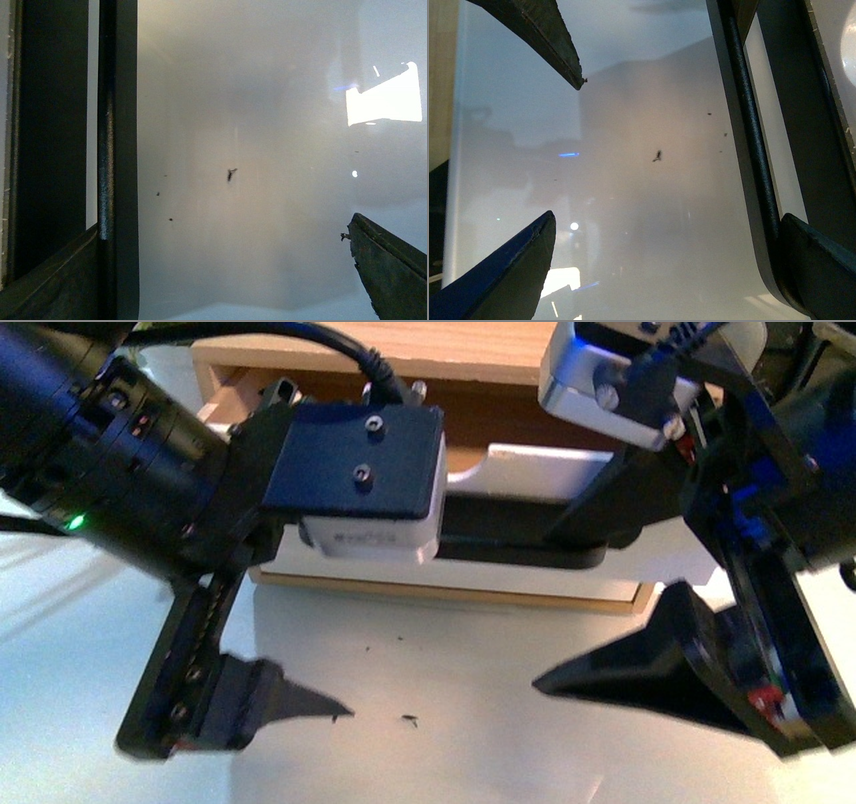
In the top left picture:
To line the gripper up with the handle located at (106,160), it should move 42 mm left and 29 mm up.
